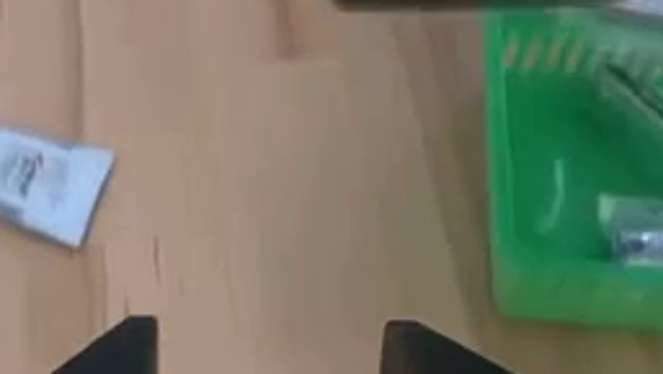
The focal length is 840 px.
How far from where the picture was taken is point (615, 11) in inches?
10.89

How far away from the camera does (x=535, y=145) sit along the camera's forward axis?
0.29 metres

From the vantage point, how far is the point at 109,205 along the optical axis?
26.6 centimetres

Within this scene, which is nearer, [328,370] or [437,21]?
[328,370]

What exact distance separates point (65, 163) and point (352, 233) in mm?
95

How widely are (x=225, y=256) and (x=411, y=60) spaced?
0.10 metres

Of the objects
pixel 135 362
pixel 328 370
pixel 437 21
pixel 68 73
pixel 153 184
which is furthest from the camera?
pixel 437 21

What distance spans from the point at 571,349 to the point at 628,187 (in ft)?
0.20

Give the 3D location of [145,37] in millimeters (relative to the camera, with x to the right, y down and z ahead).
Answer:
(-69, -55, 304)

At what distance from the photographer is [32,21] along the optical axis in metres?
0.30

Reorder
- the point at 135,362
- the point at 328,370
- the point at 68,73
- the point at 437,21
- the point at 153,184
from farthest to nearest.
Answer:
the point at 437,21
the point at 68,73
the point at 153,184
the point at 328,370
the point at 135,362

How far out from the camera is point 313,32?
0.31m

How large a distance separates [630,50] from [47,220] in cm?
19.5

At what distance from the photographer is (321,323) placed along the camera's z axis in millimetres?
252

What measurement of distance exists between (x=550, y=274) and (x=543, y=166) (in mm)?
86

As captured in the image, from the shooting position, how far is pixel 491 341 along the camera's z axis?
25.4 cm

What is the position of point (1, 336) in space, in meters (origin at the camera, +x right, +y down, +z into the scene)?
(-0.099, 0.045, 0.239)

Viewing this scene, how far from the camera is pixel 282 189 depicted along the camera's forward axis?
0.28 m

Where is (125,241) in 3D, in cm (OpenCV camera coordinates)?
(-6.6, 1.7, 26.0)

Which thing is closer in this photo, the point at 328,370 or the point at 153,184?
the point at 328,370

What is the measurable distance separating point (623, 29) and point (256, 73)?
4.72 inches

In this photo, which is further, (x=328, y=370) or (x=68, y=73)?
(x=68, y=73)

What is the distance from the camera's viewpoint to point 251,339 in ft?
0.81
